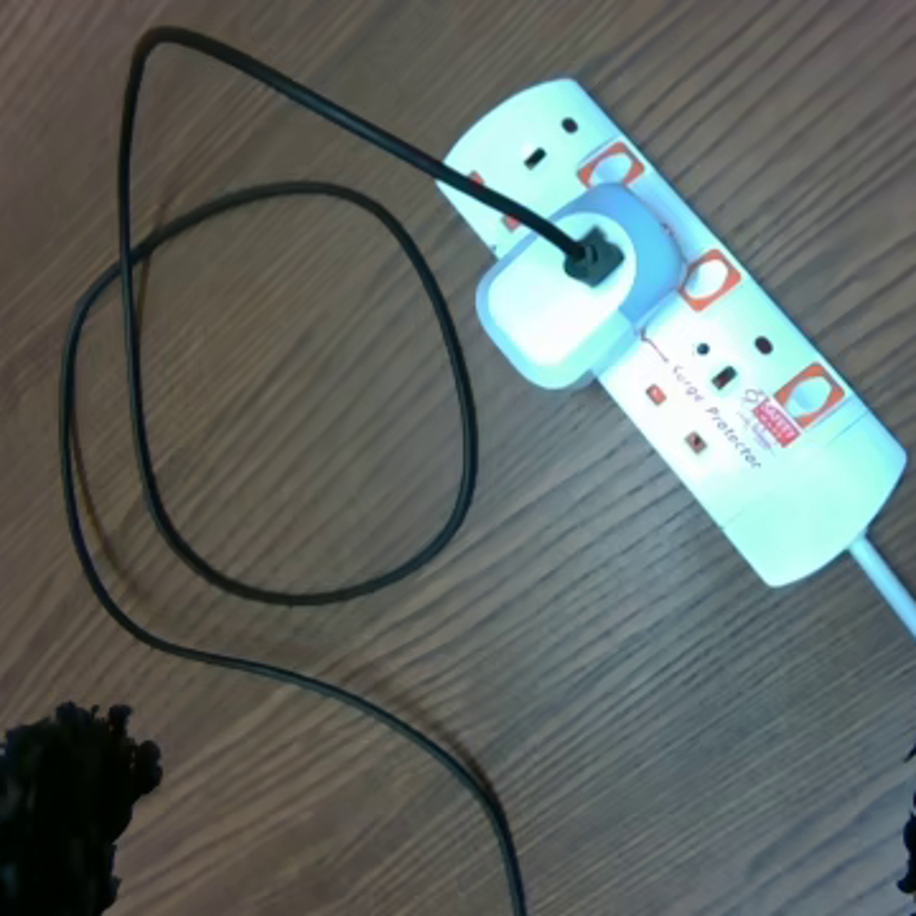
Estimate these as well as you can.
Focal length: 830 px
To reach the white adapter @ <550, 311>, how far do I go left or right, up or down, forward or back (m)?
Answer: Right 0.006m, up 0.000m and forward 0.197m
